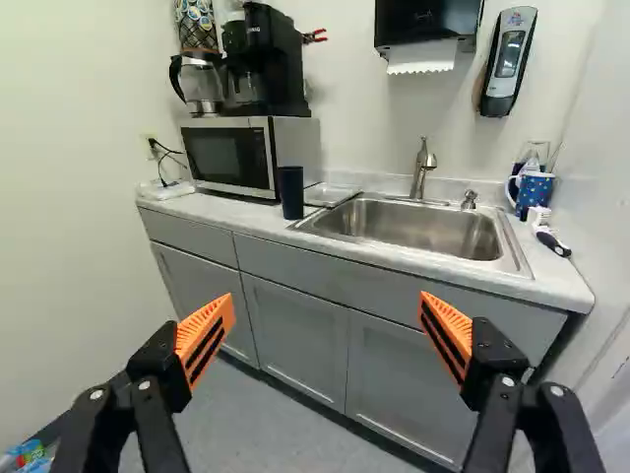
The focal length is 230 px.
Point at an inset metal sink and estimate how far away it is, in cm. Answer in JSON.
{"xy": [394, 225], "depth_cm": 94.1}
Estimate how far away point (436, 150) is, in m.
0.912
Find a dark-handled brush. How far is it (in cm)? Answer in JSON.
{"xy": [553, 245], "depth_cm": 54.8}
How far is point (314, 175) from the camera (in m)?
1.072
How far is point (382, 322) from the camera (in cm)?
62.0
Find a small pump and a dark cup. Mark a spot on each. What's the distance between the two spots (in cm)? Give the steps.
Small pump: at (470, 200), depth ≈ 82.6 cm
Dark cup: at (292, 192), depth ≈ 70.6 cm
Offset across the image ≈ 61.0 cm
Depth offset = 82.6 - 70.6 = 12.0 cm
Straight-line distance = √(offset across the image² + depth offset²) = √(61.0² + 12.0²) = 62.2 cm
